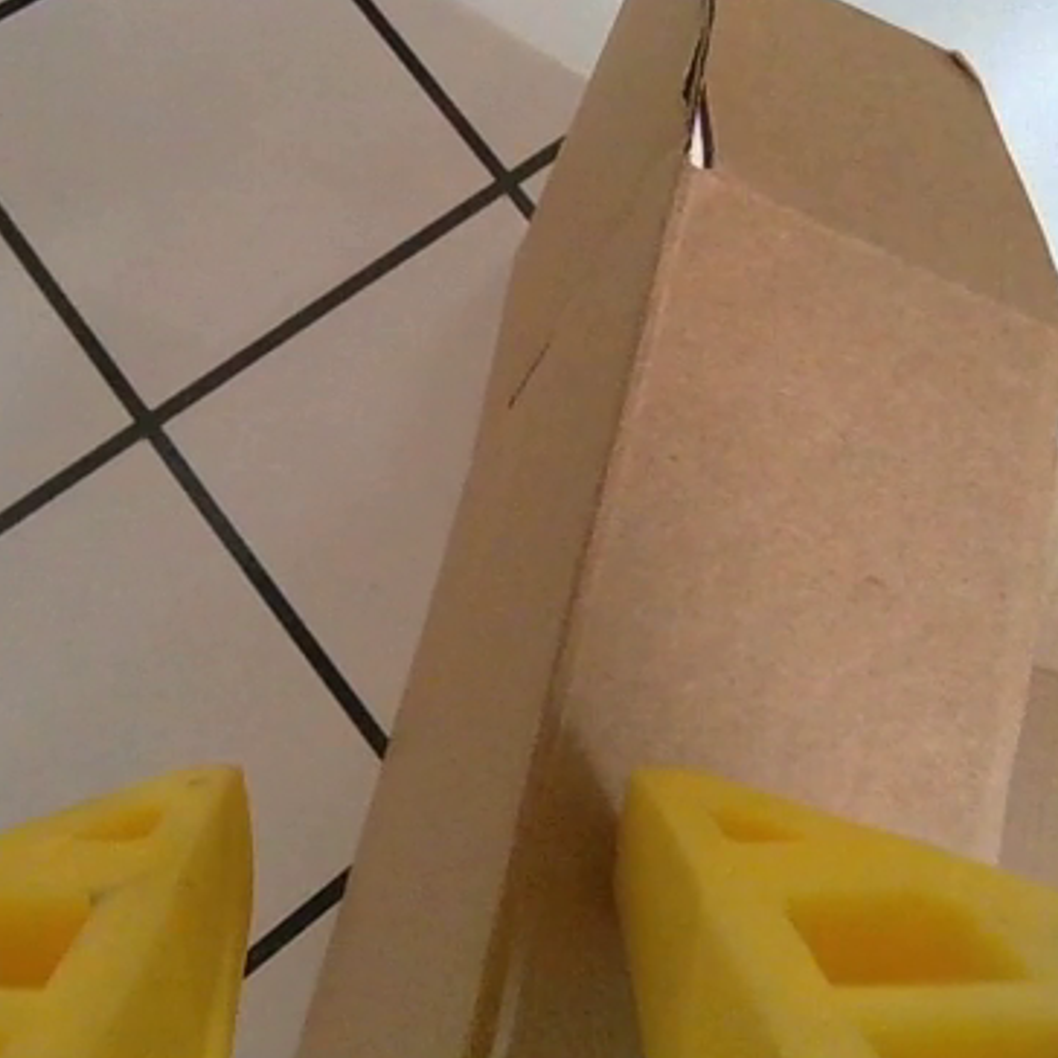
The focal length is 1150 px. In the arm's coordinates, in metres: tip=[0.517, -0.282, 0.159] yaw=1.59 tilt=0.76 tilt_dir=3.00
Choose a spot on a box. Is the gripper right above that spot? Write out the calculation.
Box: at (765, 544)
Spot straight below the gripper: (317, 772)
Offset right in the picture ≈ 0.029 m
Offset up in the picture ≈ 0.023 m
Picture right, in the arm's axes = (cos(yaw), sin(yaw)) = (cos(1.59), sin(1.59)) = (-0.019, 1.000)
Picture up, in the arm's axes = (-sin(yaw), cos(yaw)) = (-1.000, -0.019)
Move = offset right × picture right + offset up × picture up = 0.029 × (-0.019, 1.000) + 0.023 × (-1.000, -0.019) = (-0.024, 0.029) m
New position = tip + move = (0.517, -0.282) + (-0.024, 0.029) = (0.493, -0.253) m
Length of the move = √((-0.024)² + 0.029²) = 0.038 m
Lined up (within 0.02 m)? 0.038 ≥ 0.02, so no
